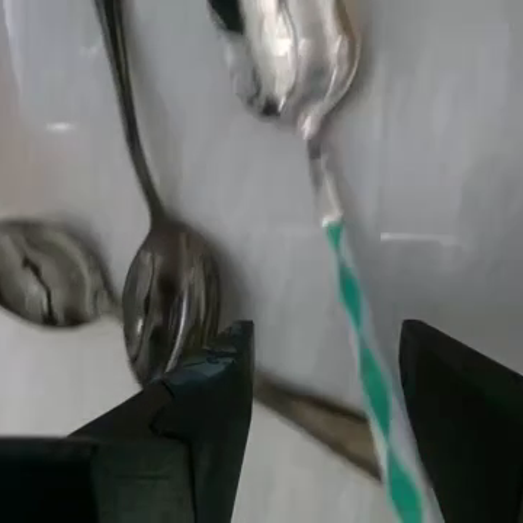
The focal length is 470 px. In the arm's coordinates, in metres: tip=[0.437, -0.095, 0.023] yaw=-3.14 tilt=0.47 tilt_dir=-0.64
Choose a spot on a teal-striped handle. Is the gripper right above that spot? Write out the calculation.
Teal-striped handle: at (352, 297)
Where the gripper would land: (347, 329)
Error right in the image ≈ 0.002 m
Error up in the image ≈ 0.009 m
Image right, in the arm's axes = (cos(yaw), sin(yaw)) = (cos(-3.14), sin(-3.14)) = (-1.000, -0.002)
Image up, in the arm's axes = (-sin(yaw), cos(yaw)) = (0.002, -1.000)
Move = error right × image right + error up × image up = 0.002 × (-1.000, -0.002) + 0.009 × (0.002, -1.000) = (-0.002, -0.009) m
Goal = tip + move = (0.437, -0.095) + (-0.002, -0.009) = (0.435, -0.104) m
Length of the move = √((-0.002)² + (-0.009)²) = 0.009 m
Lined up (within 0.02 m)? 0.009 < 0.02, so yes
